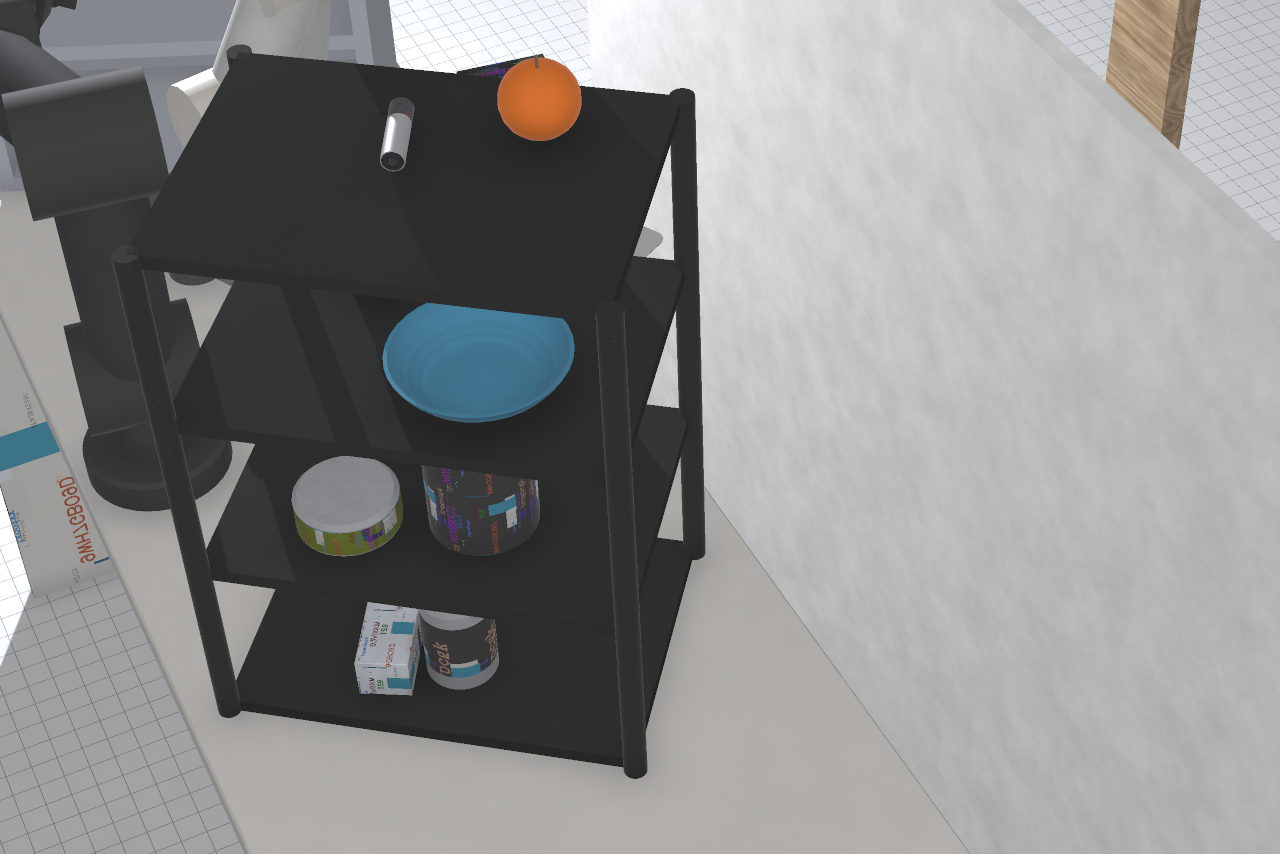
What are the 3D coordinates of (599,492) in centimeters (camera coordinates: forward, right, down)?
(197.5, -3.2, 5.2)

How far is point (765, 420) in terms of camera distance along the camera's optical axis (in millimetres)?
2935

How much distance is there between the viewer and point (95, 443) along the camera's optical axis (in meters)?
2.234

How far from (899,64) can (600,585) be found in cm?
66.1

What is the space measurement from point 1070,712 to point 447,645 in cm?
72.1

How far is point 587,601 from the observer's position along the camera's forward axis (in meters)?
1.890

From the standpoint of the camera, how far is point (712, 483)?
3.193 meters

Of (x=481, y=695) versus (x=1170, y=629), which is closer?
(x=481, y=695)

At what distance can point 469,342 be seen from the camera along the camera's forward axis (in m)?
1.863

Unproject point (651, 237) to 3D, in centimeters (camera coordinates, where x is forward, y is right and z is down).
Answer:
(247.2, 1.2, -19.0)

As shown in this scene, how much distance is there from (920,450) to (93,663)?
1315 mm

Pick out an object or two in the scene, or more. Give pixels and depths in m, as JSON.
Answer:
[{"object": "can", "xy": [347, 505], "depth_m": 1.925}, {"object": "battery", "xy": [397, 134], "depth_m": 1.769}]

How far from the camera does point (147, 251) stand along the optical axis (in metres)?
1.711

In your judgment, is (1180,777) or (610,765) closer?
(610,765)

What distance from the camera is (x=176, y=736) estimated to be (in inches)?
126.77

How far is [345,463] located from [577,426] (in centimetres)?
24.7

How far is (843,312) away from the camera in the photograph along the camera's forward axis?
2.609 metres
